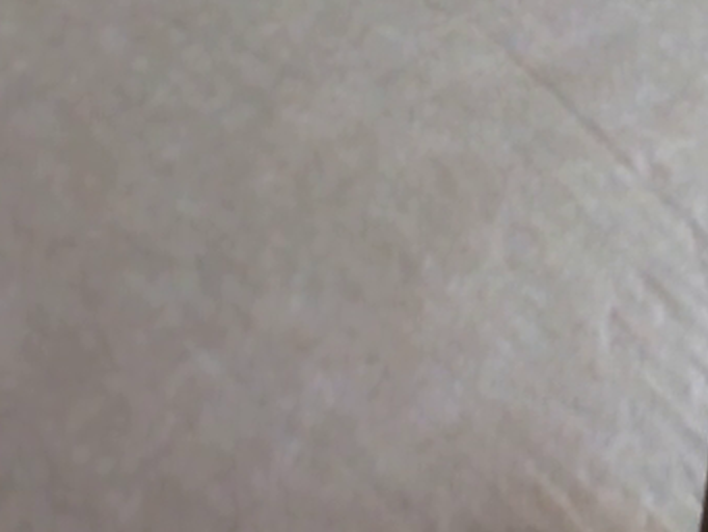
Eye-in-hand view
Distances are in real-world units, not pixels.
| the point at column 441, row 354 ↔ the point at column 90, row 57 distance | 5 cm |
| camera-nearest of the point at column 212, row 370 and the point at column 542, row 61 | The point at column 212, row 370 |
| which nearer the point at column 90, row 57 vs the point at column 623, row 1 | The point at column 90, row 57 |
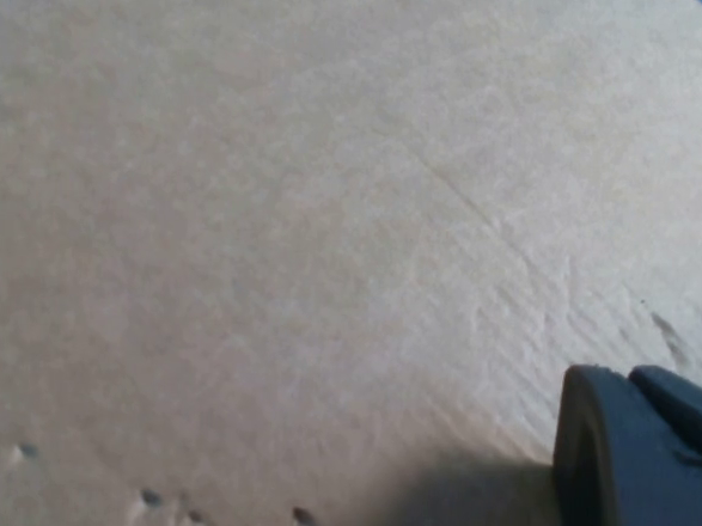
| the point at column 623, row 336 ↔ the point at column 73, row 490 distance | 10 cm |
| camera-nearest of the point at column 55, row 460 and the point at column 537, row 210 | The point at column 55, row 460 |
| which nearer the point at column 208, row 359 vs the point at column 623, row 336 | The point at column 208, row 359 |
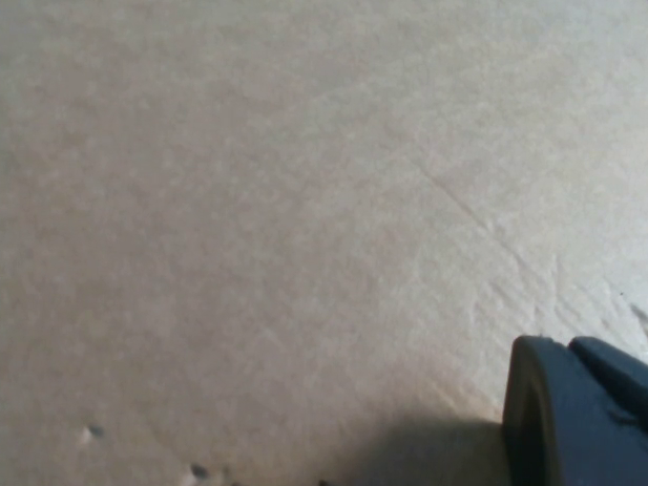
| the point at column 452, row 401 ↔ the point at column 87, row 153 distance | 8 cm |
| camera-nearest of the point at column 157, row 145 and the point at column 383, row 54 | The point at column 157, row 145 |
